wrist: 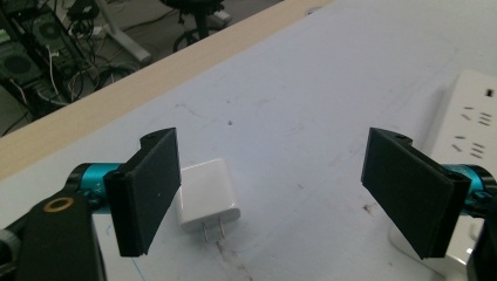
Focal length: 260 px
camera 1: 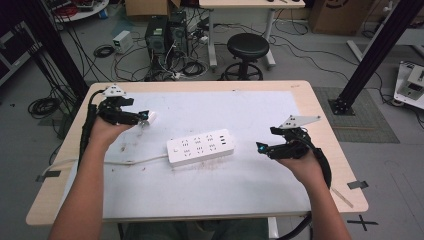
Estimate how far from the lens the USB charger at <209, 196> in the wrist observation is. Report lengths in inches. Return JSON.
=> {"result_in": 7.7}
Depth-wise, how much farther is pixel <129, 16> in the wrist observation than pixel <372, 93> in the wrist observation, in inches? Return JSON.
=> {"result_in": 57.8}
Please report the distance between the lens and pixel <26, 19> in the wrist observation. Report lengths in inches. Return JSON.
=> {"result_in": 42.3}
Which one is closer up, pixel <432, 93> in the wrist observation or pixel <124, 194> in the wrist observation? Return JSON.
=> {"result": "pixel <124, 194> in the wrist observation"}
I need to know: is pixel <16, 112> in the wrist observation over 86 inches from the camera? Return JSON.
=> {"result": false}
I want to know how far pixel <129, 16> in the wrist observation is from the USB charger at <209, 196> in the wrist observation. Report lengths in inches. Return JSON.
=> {"result_in": 78.1}
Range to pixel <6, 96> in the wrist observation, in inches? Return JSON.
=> {"result_in": 44.6}
